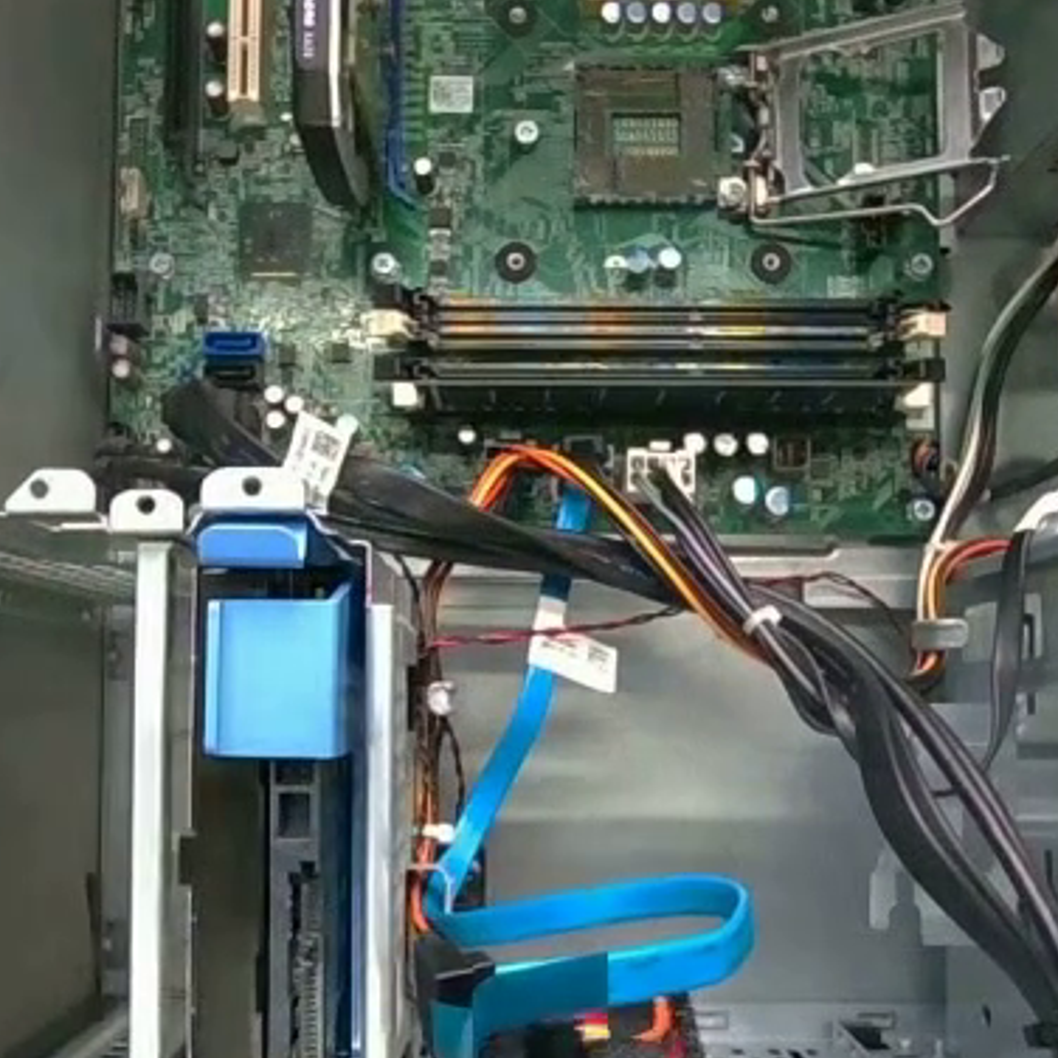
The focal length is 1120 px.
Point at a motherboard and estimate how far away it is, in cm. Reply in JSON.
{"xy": [485, 254], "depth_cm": 32.8}
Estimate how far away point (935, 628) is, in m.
0.29
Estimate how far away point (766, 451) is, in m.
0.32
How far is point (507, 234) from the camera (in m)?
0.33
